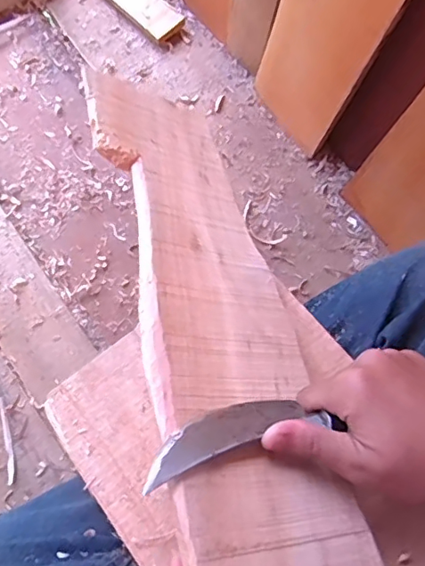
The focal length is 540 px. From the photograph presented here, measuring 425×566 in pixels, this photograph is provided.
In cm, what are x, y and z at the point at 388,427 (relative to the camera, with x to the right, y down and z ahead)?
(9.2, 7.6, 28.8)

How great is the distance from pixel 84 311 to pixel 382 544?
1.207 feet

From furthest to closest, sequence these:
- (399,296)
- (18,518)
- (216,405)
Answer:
1. (399,296)
2. (18,518)
3. (216,405)

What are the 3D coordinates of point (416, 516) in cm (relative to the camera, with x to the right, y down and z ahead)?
(13.3, 15.3, 35.9)

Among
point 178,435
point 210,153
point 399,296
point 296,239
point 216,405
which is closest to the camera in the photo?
point 178,435

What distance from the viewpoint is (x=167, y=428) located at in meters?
0.28

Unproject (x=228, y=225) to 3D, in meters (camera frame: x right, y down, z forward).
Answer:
(0.012, -0.045, 0.419)

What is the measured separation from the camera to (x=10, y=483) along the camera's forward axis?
53.1cm

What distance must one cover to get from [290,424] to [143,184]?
0.657 feet

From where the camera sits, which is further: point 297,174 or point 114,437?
point 297,174

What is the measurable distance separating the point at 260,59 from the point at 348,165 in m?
0.16

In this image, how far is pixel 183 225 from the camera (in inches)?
15.24

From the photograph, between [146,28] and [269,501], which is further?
[146,28]

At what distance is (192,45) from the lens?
67.6cm

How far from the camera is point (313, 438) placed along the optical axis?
29.3 cm

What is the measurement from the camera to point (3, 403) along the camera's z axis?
21.80 inches

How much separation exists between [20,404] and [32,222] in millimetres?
204

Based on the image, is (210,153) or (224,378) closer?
(224,378)

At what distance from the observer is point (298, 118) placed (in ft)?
2.05

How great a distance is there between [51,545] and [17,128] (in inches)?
18.86

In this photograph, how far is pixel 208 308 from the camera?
0.35 m

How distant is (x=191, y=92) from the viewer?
0.66 m

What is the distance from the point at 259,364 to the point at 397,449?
0.10 metres
